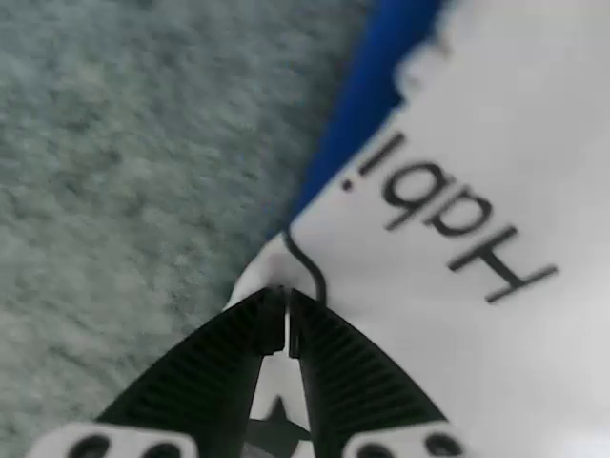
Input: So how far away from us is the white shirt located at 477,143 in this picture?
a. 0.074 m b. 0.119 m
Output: b
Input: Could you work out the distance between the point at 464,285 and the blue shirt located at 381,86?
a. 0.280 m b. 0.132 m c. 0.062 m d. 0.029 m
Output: c
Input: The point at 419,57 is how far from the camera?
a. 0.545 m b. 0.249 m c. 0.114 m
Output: c
